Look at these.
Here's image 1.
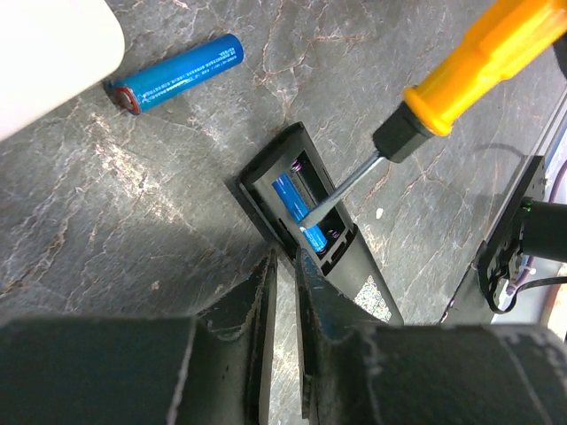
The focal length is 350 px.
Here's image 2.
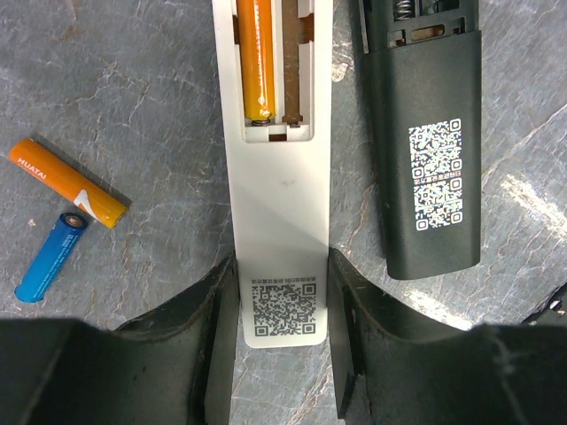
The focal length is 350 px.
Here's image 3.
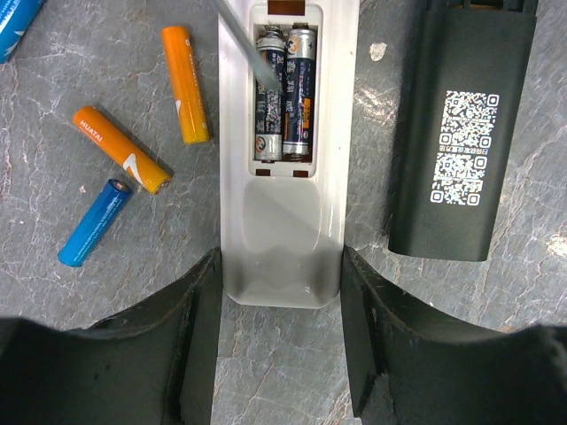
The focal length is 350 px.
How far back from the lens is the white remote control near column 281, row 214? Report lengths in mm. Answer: Around 132 mm.
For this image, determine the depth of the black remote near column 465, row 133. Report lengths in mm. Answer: 124 mm, roughly.
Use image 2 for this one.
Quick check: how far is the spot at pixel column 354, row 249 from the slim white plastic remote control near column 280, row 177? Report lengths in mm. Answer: About 54 mm.
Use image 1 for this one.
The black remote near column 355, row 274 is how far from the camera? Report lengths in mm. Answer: Depth: 175 mm.
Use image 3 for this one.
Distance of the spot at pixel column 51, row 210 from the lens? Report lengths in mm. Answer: I'd say 153 mm.
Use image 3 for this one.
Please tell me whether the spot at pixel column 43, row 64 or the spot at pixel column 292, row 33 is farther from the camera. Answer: The spot at pixel column 43, row 64, I'd say.
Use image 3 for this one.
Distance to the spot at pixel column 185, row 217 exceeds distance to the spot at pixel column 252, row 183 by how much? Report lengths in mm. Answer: By about 22 mm.
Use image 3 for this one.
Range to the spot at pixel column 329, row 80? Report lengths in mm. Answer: Its depth is about 120 mm.
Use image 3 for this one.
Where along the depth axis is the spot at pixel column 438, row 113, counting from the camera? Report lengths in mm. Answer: Around 124 mm.
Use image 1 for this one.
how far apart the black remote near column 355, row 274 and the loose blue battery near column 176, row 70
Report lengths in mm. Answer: Straight line: 123 mm.
